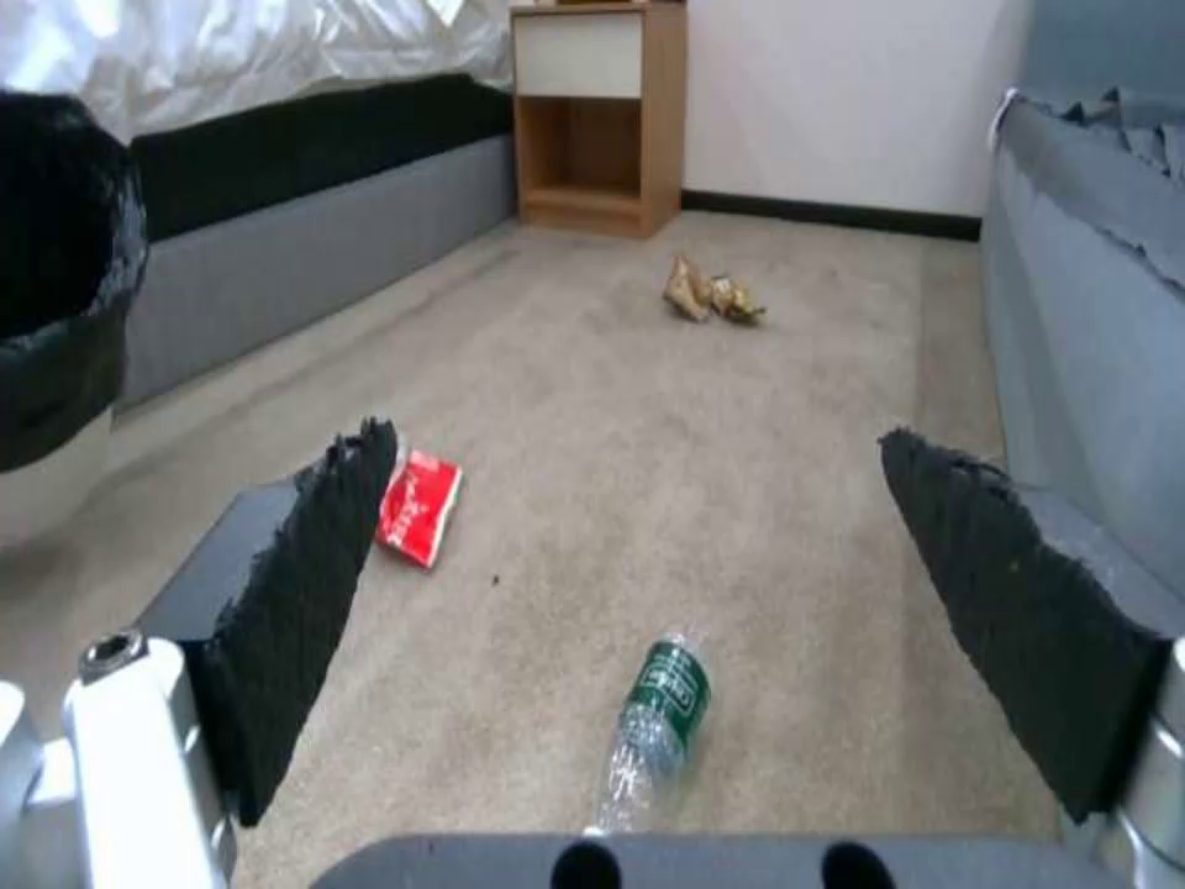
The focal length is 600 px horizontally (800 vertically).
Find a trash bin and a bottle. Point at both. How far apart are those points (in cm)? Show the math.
Trash bin: at (72, 208), depth ≈ 61.7 cm
Bottle: at (668, 699), depth ≈ 47.6 cm
Difference across the image ≈ 68.5 cm
Depth difference = 61.7 − 47.6 = 14.1 cm
Total distance = √(difference across the image² + depth difference²) = √(68.5² + 14.1²) = 69.9 cm
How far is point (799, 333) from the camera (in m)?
1.17
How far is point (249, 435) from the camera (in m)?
0.92
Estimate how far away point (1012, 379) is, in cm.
81.8
